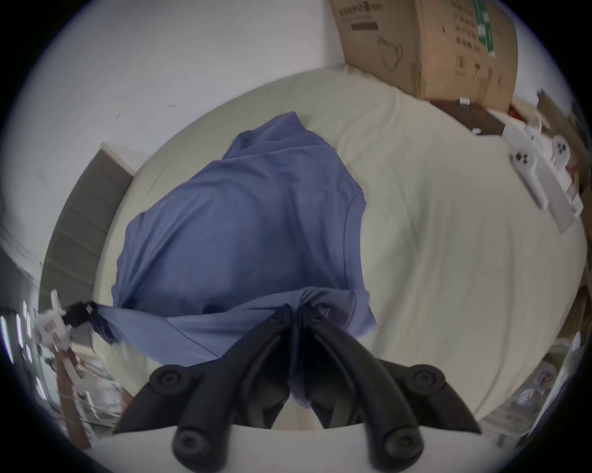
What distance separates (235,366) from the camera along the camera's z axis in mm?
50

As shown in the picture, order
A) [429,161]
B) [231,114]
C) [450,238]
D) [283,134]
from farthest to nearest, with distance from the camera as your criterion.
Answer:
[231,114] → [283,134] → [429,161] → [450,238]

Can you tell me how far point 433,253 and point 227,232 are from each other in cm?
25.7

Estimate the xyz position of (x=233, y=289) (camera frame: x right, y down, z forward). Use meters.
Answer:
(-0.073, 0.062, 0.190)

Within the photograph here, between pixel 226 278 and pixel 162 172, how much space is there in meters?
0.570

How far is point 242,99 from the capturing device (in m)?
0.583

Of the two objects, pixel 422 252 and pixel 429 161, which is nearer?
pixel 422 252

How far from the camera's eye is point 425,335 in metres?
0.117

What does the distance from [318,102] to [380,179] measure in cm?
31.0

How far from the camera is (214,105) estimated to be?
689 mm

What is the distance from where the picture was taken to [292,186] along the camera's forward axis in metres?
0.225

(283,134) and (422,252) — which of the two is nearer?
(422,252)

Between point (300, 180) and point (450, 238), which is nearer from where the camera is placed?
point (450, 238)

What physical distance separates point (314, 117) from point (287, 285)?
34.5 cm

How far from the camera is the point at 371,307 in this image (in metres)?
0.149

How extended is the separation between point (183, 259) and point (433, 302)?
33.5cm

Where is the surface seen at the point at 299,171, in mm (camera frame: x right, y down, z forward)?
(5, -92, 234)

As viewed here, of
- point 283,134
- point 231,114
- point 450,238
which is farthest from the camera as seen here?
point 231,114

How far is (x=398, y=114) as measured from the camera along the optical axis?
25.9cm

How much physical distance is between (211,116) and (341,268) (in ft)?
2.724

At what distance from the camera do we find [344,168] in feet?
0.725

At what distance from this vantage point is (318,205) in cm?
20.0

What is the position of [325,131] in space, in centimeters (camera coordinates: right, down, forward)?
(5.5, -19.4, 28.4)
